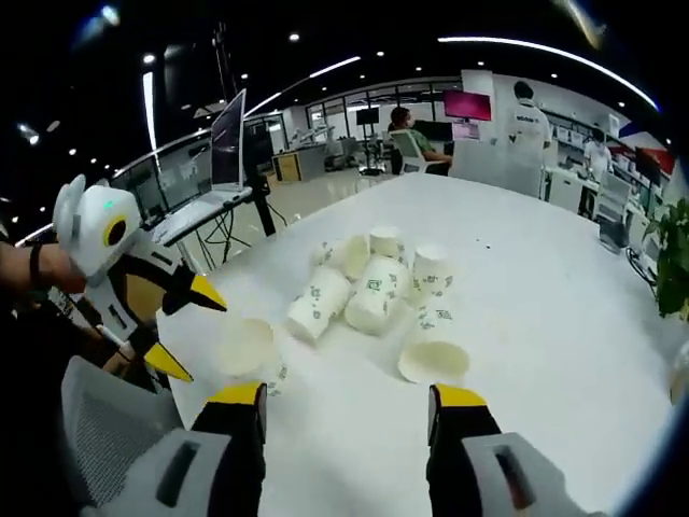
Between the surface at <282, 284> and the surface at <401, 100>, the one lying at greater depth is the surface at <401, 100>.
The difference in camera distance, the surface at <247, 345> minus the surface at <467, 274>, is -0.16 metres.
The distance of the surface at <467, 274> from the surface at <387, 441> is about 0.30 metres.
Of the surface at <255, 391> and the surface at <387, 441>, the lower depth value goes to the surface at <255, 391>.
